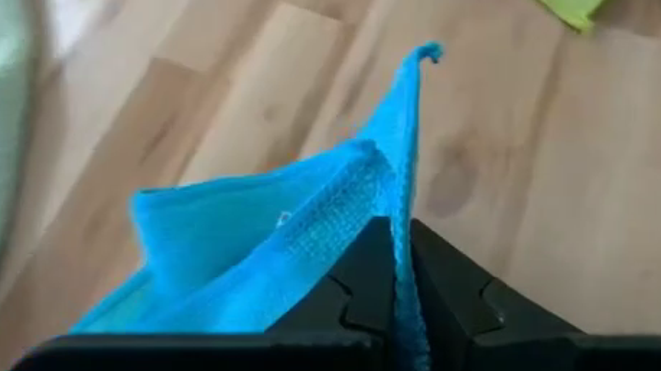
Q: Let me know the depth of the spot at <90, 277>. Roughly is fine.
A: About 19 centimetres from the camera.
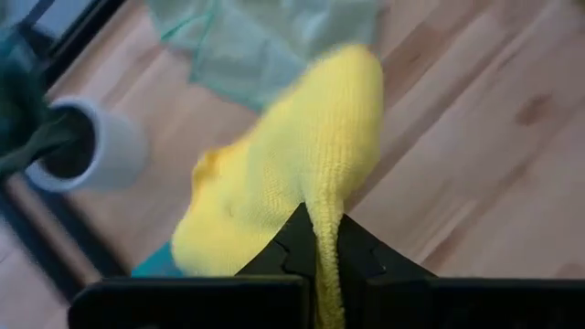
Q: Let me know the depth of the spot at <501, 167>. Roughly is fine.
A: About 30 centimetres from the camera.
